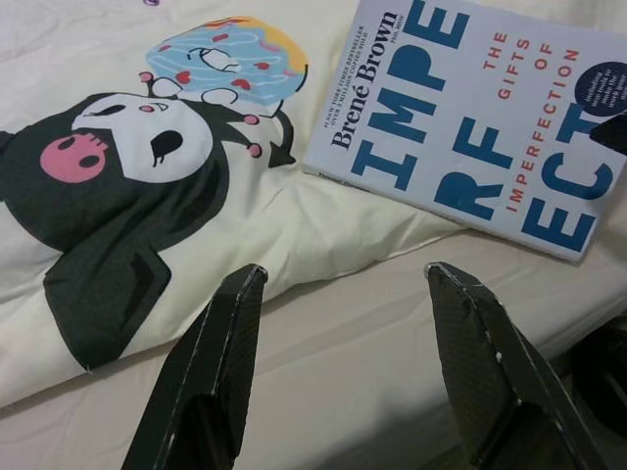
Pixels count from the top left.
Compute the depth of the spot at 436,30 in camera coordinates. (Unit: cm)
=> 27.0 centimeters
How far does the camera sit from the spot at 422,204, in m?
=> 0.264 meters
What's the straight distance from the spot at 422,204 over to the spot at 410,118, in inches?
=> 2.3 inches
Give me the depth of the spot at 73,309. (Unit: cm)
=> 22.2 centimeters
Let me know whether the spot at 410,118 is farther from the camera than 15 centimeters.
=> yes
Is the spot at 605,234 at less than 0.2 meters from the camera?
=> no
